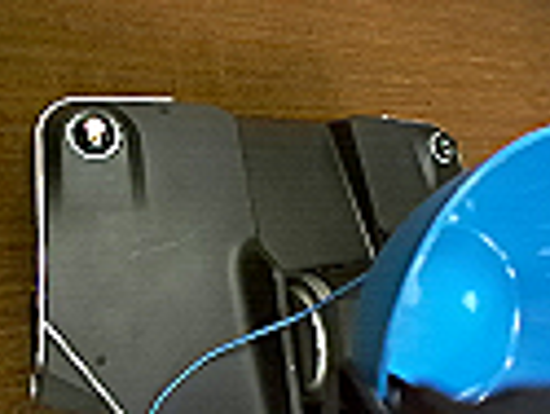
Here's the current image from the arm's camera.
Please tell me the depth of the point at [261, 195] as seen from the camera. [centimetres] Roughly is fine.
56 centimetres, roughly.
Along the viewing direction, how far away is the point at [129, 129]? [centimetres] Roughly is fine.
I'd say 48 centimetres.
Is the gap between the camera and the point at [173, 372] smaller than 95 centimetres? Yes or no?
yes
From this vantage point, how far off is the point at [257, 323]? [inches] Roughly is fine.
Around 18 inches.
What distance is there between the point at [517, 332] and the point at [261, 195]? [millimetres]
Estimated: 392 millimetres.
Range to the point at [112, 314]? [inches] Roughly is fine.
Approximately 16 inches.
